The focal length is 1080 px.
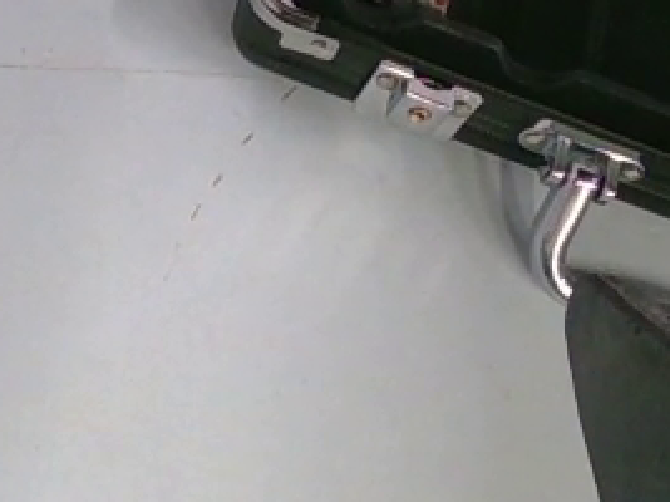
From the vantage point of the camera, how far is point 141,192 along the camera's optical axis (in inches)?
10.83

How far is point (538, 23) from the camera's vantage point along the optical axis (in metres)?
0.316

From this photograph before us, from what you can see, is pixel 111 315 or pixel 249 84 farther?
pixel 249 84

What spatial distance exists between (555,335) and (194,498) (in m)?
0.109

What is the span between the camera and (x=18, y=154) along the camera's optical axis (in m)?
0.267

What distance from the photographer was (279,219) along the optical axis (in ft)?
0.936

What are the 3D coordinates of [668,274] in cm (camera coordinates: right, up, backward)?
(9.6, -0.6, -31.9)

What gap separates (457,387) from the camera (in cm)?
28.7

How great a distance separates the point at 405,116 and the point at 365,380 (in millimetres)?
68

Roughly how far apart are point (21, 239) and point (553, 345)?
144 millimetres

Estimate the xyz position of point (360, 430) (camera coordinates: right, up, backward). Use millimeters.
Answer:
(6, -44, -274)

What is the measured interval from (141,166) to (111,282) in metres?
0.032

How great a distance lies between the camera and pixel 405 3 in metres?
0.273

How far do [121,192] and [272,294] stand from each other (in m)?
0.047

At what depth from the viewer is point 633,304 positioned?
5.09 inches

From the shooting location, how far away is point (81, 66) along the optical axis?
280 mm

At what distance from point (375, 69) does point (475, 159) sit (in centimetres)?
5.3

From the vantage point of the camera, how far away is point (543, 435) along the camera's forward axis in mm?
290

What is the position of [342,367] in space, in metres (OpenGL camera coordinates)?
(0.001, -0.029, -0.278)
